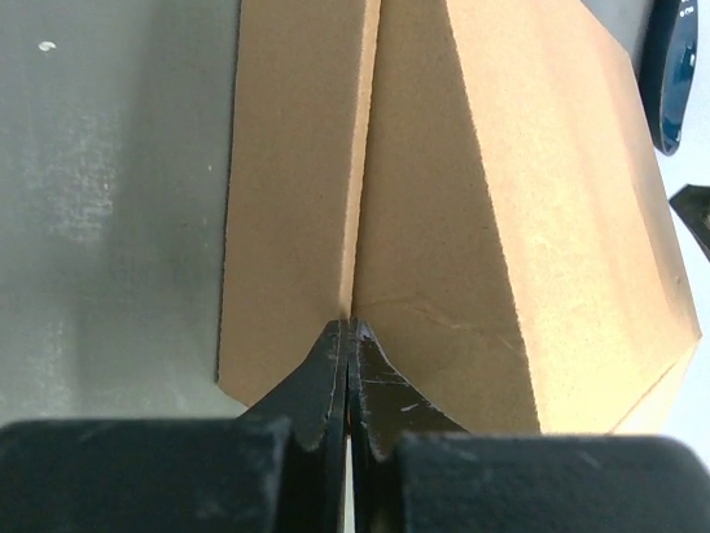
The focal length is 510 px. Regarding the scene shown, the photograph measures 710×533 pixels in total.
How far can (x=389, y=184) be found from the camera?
14.6cm

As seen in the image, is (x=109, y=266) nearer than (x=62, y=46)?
No

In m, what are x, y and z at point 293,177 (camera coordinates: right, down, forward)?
(-0.020, -0.028, 0.160)

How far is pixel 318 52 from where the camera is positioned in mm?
152

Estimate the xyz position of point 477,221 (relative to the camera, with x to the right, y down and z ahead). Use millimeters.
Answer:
(32, -12, 133)

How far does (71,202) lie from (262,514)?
0.14 m

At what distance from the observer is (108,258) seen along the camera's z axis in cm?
15.7

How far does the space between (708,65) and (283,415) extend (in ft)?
2.54

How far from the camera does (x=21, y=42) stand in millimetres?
130

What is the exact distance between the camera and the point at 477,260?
0.13 metres

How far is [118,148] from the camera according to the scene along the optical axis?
0.503 feet

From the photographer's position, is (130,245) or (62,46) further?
(130,245)

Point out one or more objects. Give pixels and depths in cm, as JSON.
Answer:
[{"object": "box", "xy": [507, 188], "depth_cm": 14.1}]

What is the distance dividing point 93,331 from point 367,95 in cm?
11.1

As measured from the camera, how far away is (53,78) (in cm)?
13.7

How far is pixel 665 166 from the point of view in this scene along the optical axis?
671 mm

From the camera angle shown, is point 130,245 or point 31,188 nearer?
point 31,188
